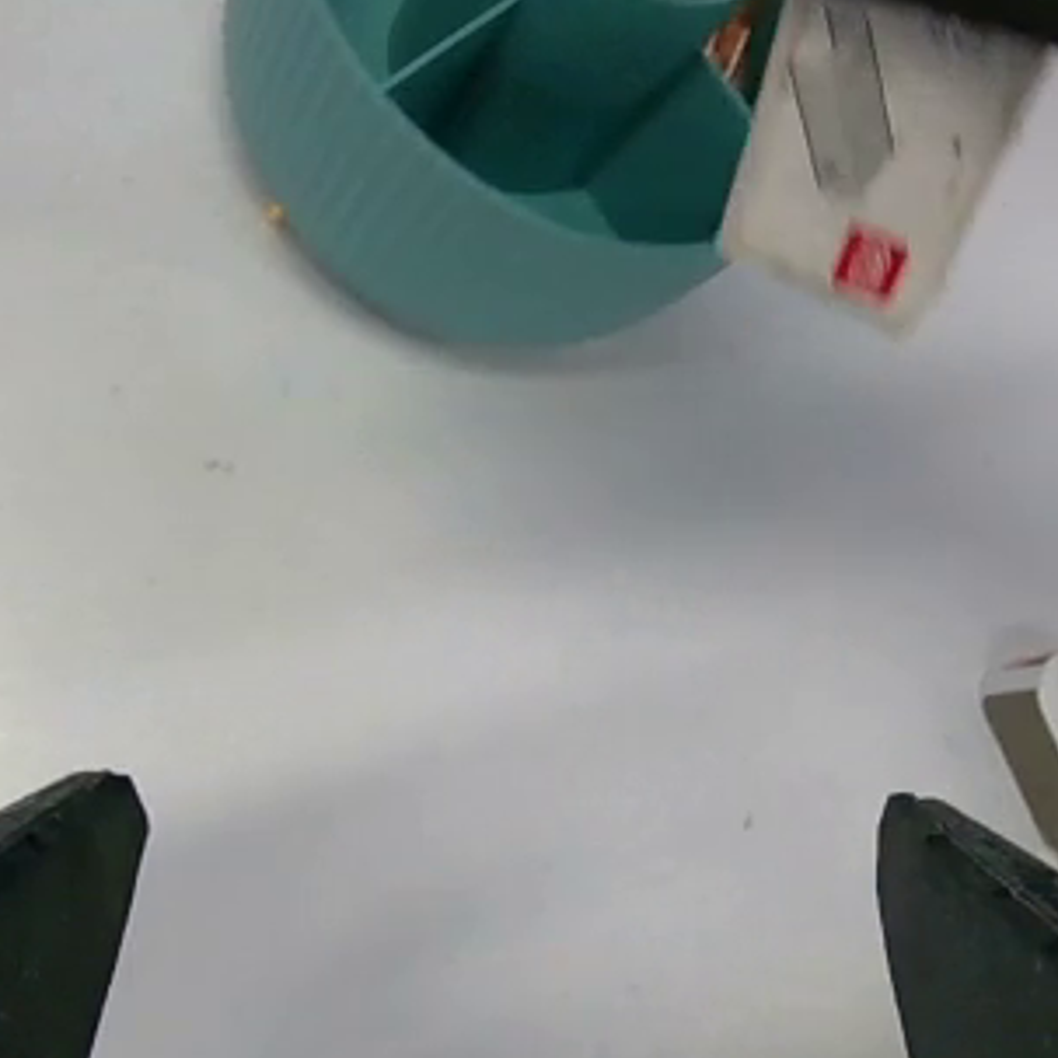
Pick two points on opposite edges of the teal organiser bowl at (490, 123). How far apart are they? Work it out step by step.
Actual size ≈ 11.8 cm
Opposite edges: (226, 64), (731, 89)
Size in pixels = sqrt((731 - 226)^2 + (89 - 64)^2) = 506 px
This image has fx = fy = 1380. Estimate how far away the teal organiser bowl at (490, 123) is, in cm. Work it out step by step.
Distance = focal length * actual size / size in pixels = 1380 * 11.8 / 506 = 32.2 cm
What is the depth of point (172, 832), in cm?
33.2
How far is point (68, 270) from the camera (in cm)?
33.6
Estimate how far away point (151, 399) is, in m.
0.341
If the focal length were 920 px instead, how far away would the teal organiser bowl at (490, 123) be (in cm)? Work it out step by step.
Distance = focal length * actual size / size in pixels = 920 * 11.8 / 506 = 21.5 cm
